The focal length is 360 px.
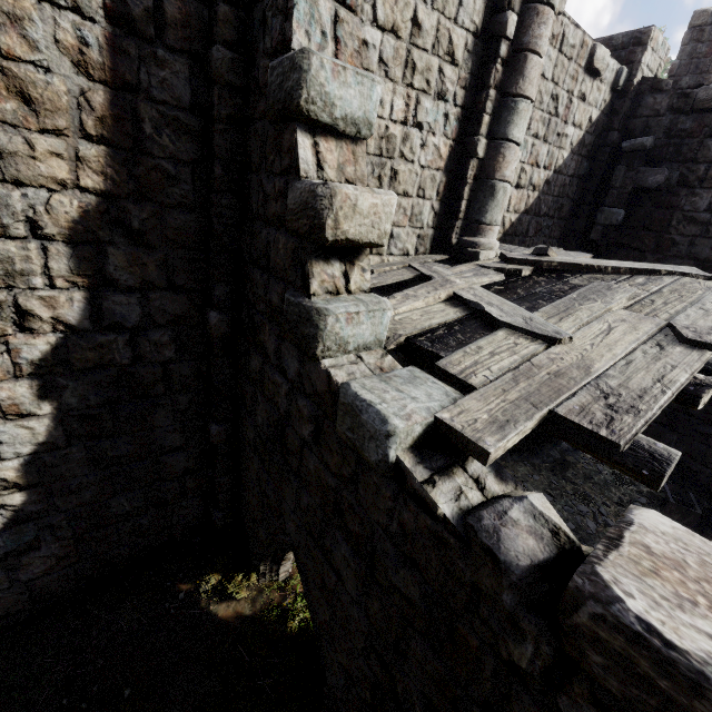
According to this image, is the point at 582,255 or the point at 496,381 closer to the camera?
the point at 496,381

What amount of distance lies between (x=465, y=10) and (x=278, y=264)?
5.11m

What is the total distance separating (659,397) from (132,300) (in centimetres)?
514

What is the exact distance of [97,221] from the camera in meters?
3.61

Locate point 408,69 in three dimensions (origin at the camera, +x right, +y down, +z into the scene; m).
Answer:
(0.75, -4.07, 5.05)

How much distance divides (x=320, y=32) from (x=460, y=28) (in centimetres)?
355

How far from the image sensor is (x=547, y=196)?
8391 mm

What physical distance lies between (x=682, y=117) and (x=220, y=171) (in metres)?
9.96

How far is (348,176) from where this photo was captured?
11.0ft

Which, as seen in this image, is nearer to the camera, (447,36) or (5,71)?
(5,71)

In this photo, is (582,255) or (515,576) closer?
(515,576)

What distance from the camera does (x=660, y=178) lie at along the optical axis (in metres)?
8.01

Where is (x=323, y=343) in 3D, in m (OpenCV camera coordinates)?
(-0.28, -0.11, 3.01)

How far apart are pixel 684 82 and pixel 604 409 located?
9658mm

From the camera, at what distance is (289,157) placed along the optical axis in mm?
3145

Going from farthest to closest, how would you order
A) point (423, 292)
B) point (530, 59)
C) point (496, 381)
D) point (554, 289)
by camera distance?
1. point (530, 59)
2. point (554, 289)
3. point (423, 292)
4. point (496, 381)

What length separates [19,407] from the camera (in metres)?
3.81

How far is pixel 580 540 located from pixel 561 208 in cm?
756

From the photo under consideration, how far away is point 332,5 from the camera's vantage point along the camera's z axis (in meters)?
3.08

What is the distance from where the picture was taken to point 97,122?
3334 mm

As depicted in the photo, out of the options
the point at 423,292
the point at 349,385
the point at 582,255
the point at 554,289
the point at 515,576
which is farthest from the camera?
the point at 582,255

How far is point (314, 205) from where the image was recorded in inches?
113

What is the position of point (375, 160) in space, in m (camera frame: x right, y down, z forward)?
(0.29, -2.90, 5.29)
